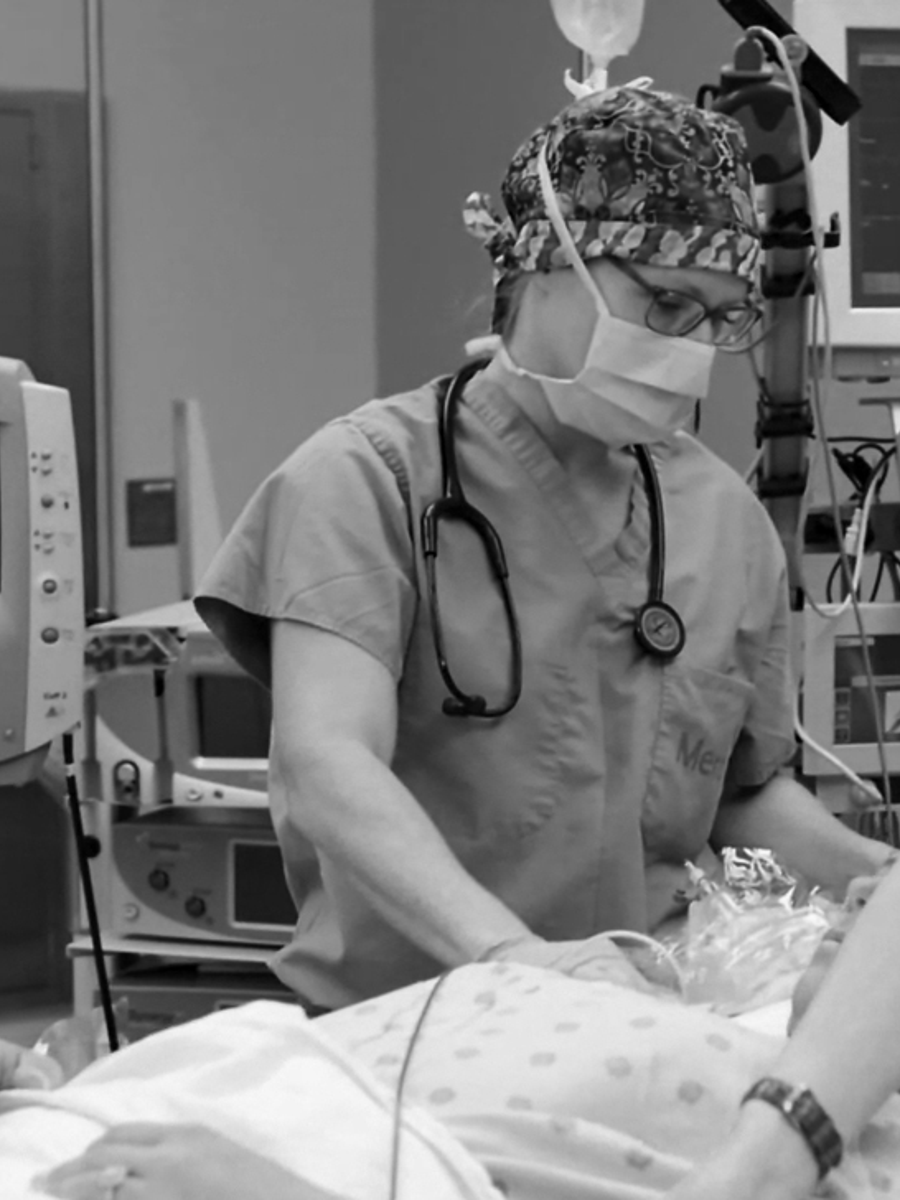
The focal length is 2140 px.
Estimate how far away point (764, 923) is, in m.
1.67
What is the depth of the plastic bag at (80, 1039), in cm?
159.9
